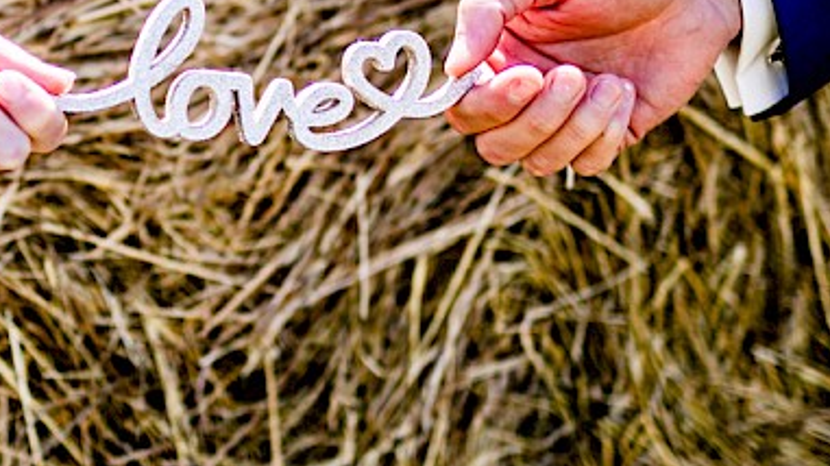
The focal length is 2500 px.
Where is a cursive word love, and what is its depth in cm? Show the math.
Location: (271, 101)
Edges: (62, 96), (467, 92)
Apparent size = sqrt((467 - 62)**2 + (96 - 92)**2) = 405 px
Real size ~ 14.4 cm
Depth = focal length * real size / apparent size = 2500 * 14.4 / 405 = 88.9 cm
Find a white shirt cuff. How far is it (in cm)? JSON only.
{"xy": [761, 27], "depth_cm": 82.7}
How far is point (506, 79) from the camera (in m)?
0.864
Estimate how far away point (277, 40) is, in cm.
118.2
